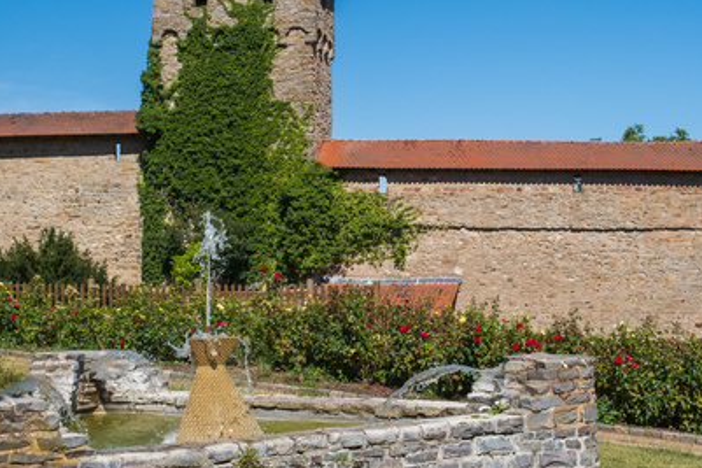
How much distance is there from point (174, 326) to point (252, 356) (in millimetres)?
1492

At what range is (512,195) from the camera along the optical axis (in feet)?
71.2

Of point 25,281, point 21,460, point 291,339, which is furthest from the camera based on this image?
point 25,281

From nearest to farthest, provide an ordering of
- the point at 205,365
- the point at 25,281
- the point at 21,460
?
1. the point at 21,460
2. the point at 205,365
3. the point at 25,281

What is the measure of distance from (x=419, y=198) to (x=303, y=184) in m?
2.78

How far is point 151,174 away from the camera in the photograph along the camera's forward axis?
76.3ft

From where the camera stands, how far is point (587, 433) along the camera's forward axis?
832cm

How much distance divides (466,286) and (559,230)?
2589 mm

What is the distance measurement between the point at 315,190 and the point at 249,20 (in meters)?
4.82

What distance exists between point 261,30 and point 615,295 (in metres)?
10.9

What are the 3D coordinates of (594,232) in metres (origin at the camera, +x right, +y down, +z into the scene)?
(5.77, -0.04, 21.39)

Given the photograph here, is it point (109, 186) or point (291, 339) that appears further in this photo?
point (109, 186)

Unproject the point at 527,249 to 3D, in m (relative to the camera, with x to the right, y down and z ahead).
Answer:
(4.22, 0.38, 21.67)

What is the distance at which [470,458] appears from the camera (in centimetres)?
773

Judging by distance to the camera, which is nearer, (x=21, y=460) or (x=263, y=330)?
(x=21, y=460)

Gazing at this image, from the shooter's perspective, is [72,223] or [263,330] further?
[72,223]

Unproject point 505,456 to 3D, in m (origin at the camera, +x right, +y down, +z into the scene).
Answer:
(1.33, 1.91, 7.88)

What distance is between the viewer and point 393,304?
15.4 metres

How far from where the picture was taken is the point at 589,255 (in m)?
21.4

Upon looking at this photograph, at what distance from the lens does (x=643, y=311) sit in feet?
69.4

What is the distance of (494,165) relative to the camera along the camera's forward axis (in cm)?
2158

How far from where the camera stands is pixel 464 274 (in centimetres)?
2192

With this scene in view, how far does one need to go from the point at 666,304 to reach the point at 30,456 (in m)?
17.5
